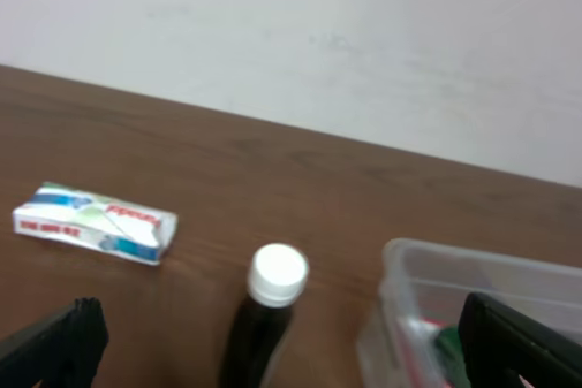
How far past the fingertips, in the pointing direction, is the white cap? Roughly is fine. About 8 cm
